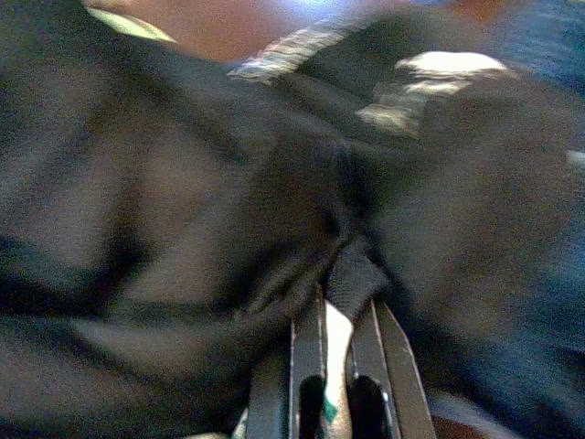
How far is the spot at (235, 407) located from the spot at (221, 296) (cm)?
Answer: Best guess: 2.2 centimetres.
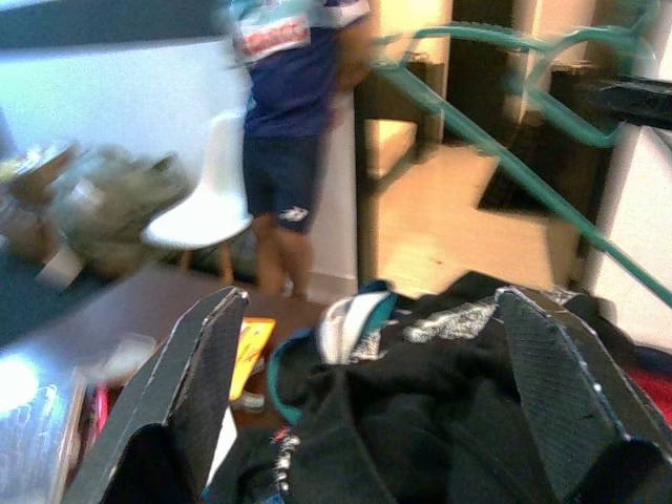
How far is the spot at (124, 351) located from the black garment at pixel (440, 410) (cm)?
Answer: Best guess: 37.7 centimetres.
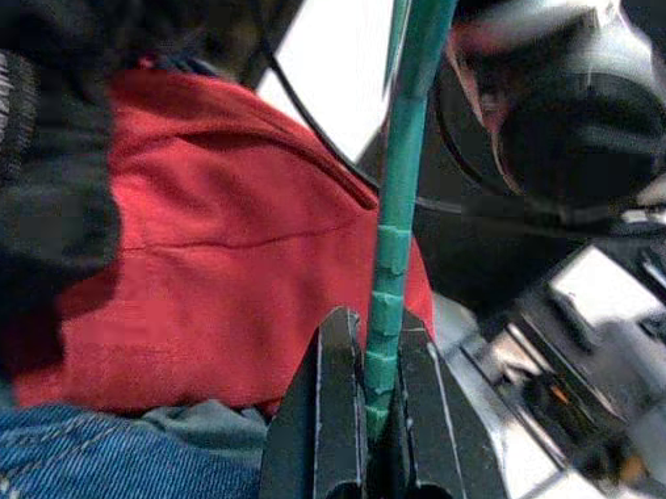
How far is the red garment at pixel (237, 273) located from the spot at (423, 468) (cm)?
Answer: Best guess: 13.9 centimetres.
